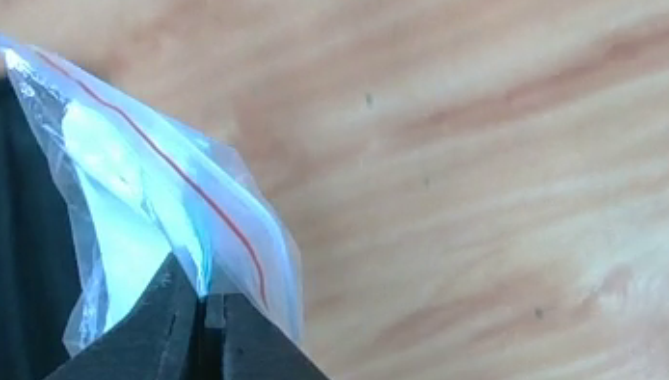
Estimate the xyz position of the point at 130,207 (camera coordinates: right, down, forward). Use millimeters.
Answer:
(-36, 3, 143)

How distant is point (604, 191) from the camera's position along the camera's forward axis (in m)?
0.396

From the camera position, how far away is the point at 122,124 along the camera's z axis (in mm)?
143

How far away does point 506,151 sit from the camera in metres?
0.412

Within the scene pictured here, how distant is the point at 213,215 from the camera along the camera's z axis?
0.141m

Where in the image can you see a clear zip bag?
(157, 178)

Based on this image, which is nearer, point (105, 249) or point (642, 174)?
point (105, 249)

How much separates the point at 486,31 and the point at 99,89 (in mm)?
306

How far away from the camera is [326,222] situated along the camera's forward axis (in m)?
0.432

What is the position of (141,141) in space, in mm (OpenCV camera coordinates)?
(-34, -8, 142)

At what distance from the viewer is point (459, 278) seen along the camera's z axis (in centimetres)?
40.8

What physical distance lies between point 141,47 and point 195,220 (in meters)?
0.366

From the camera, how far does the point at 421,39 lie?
43.3 centimetres

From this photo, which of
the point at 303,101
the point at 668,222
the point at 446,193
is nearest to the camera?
the point at 668,222

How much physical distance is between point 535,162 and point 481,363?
0.098 m

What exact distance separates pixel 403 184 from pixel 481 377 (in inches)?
3.90

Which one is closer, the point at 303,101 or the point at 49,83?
the point at 49,83

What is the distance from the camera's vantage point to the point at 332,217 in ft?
1.415
